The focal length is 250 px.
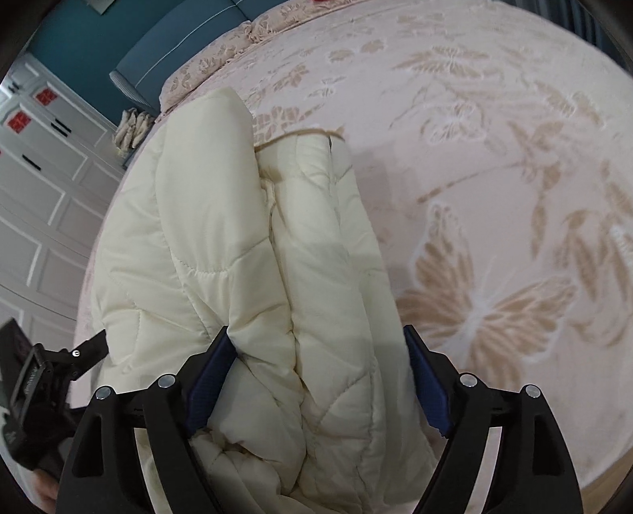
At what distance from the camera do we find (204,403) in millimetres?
70

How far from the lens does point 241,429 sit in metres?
0.08

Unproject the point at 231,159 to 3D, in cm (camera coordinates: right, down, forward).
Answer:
(-4.1, -4.8, 11.1)

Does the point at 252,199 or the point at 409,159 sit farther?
the point at 409,159

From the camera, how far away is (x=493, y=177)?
0.440 ft

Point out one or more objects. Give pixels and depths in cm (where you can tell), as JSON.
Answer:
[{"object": "garment", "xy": [238, 246], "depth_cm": 10.2}, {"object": "blue headboard", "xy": [178, 50]}]

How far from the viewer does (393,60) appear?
26.2cm

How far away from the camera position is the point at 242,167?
11.1cm

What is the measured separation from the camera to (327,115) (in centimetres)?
25.2

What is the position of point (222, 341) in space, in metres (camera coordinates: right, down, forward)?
(-0.040, 0.035, 0.095)

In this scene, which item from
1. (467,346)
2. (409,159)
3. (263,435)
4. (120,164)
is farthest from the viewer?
(120,164)

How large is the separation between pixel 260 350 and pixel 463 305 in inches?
4.11

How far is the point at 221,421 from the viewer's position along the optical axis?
0.08 m

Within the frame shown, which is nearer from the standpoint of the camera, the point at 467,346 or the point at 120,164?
the point at 467,346

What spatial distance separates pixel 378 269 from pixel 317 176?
0.175 feet

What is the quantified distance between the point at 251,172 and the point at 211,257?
0.04 meters

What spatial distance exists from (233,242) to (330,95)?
27.4cm

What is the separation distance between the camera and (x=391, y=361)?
0.308 ft
